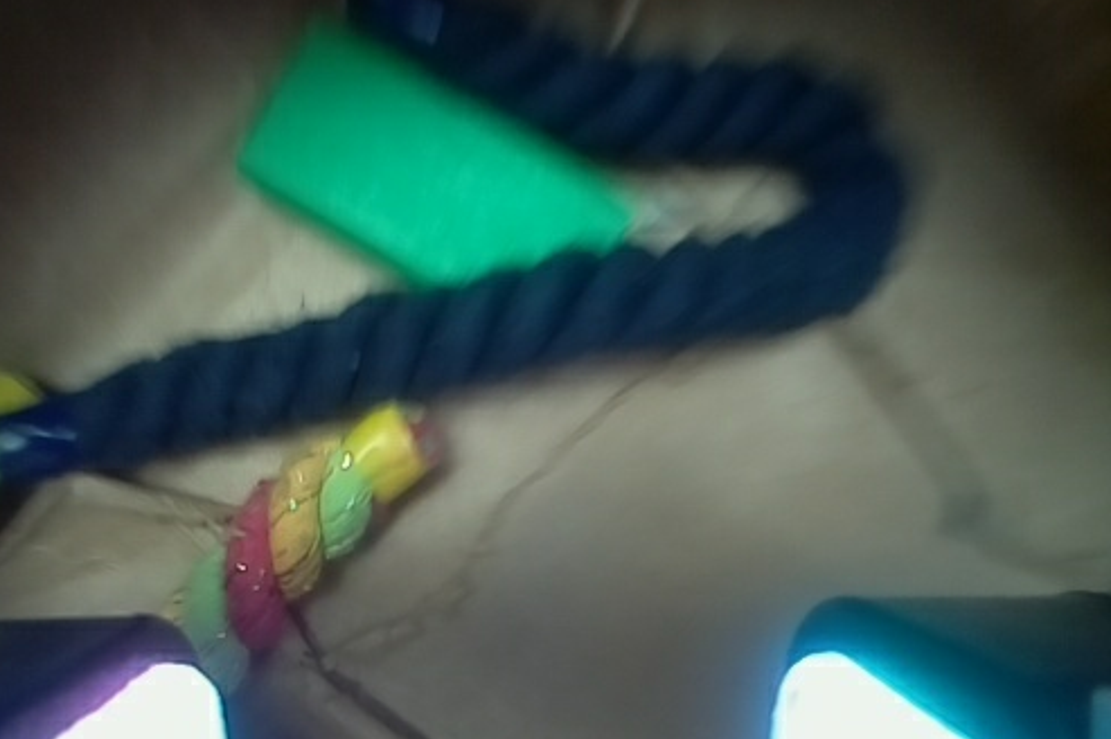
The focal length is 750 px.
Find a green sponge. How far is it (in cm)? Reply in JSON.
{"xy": [442, 188], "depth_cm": 11.8}
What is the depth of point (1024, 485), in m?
0.129
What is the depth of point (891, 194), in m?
0.119
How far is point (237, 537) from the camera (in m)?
0.113
